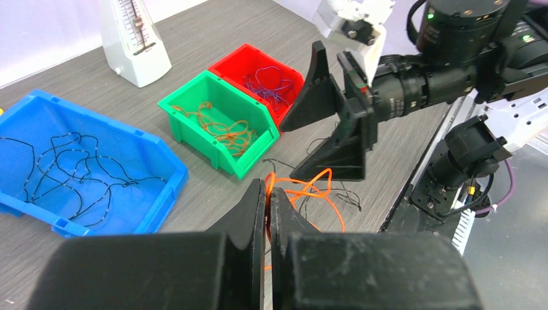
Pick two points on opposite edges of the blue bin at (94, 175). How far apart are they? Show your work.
Physical size: about 16.3 cm
Opposite edges: (59, 234), (106, 117)
Apparent size = sqrt((106 - 59)^2 + (234 - 117)^2) = 126 px
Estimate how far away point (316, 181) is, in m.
0.512
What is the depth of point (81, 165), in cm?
45.8
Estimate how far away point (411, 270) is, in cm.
3.2
